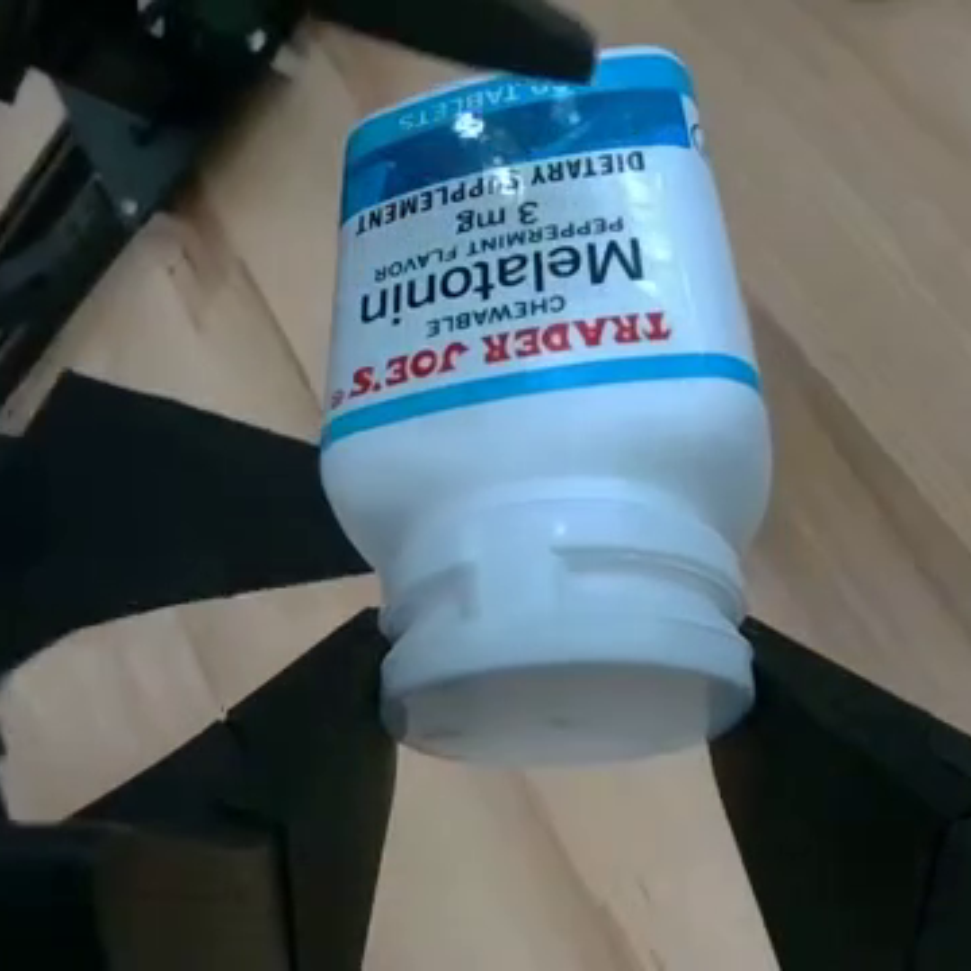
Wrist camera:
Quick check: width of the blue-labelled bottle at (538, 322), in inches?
About 1.9 inches
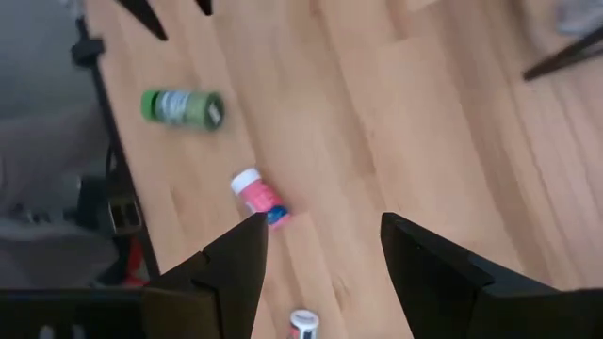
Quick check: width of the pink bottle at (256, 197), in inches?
About 1.4 inches
